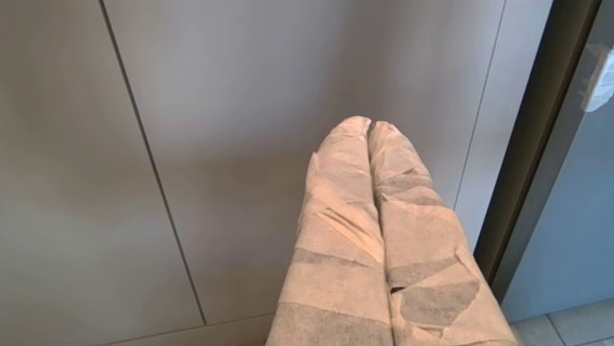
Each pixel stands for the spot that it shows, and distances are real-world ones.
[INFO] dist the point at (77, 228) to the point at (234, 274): 27 centimetres
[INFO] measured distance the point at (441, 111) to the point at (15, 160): 55 centimetres
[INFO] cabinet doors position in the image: (125, 72)
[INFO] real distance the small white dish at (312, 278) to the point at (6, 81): Not in this picture
